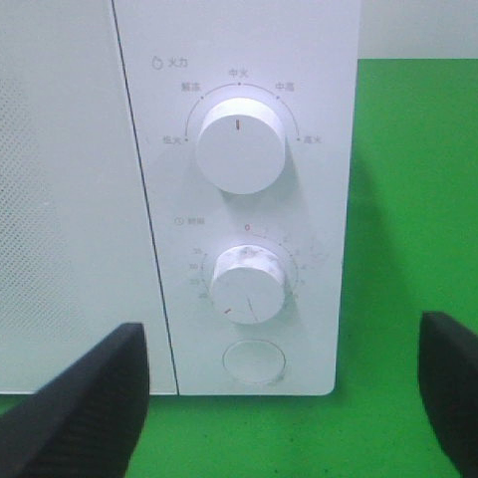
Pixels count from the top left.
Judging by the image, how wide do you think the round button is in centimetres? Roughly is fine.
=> 4
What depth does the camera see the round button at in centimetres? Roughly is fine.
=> 28
